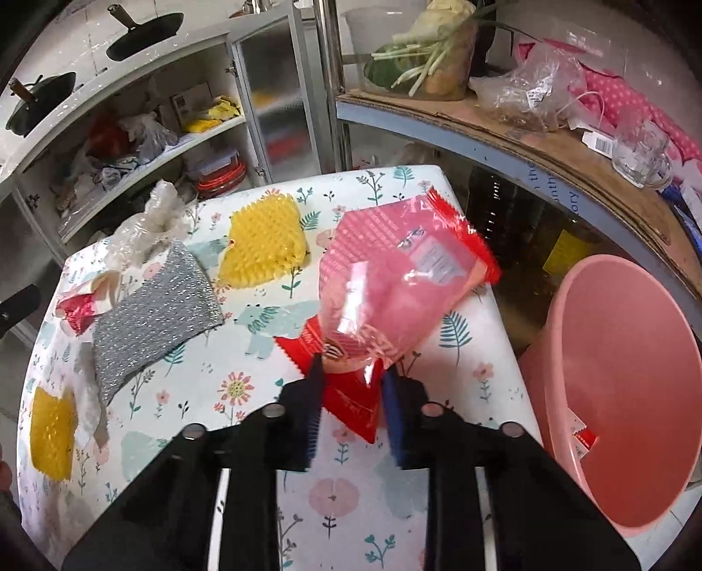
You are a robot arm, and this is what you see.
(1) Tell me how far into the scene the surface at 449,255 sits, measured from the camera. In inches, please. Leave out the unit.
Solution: 4.8
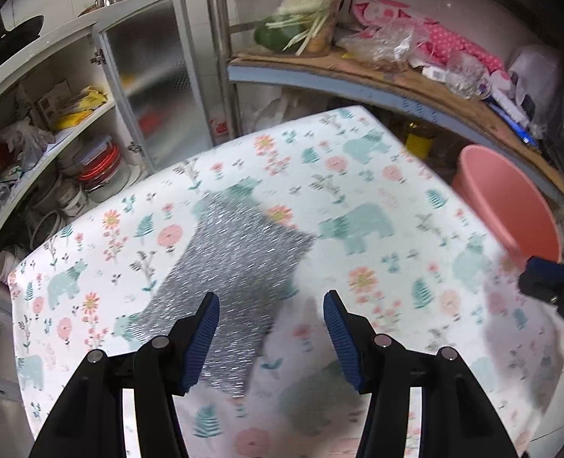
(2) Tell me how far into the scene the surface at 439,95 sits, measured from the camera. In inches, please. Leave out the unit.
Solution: 11.6
